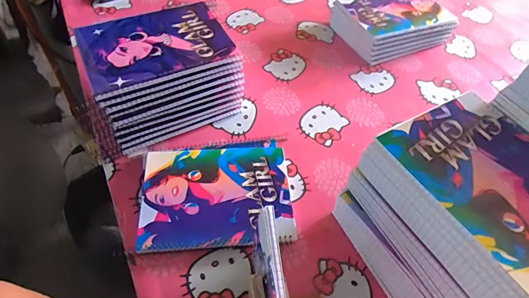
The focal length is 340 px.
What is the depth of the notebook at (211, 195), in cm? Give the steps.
Edges: (140, 205), (305, 190)
Real size ≈ 23.0 cm
Size in pixels = √((305 − 140)² + (205 − 190)²) = 166 px
Distance = focal length × real size ÷ size in pixels = 340 × 23.0 ÷ 166 = 47.1 cm
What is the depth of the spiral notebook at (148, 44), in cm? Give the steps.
Edges: (84, 63), (219, 23)
Real size ≈ 19.9 cm
Size in pixels = √((219 − 84)² + (63 − 23)²) = 141 px
Distance = focal length × real size ÷ size in pixels = 340 × 19.9 ÷ 141 = 48.0 cm
